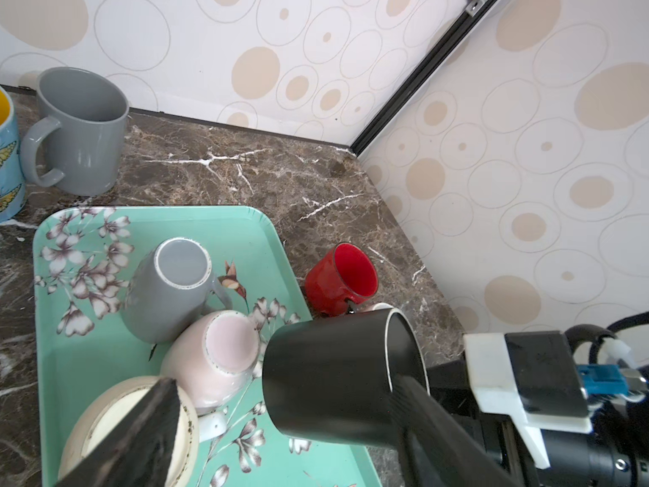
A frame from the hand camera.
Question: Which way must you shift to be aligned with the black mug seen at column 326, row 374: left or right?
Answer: That's right.

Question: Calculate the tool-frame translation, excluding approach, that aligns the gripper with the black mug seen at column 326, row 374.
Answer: You'd move 27mm to the right and 71mm down.

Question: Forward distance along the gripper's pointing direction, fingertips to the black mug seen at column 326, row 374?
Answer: The black mug seen at column 326, row 374 is 62mm ahead.

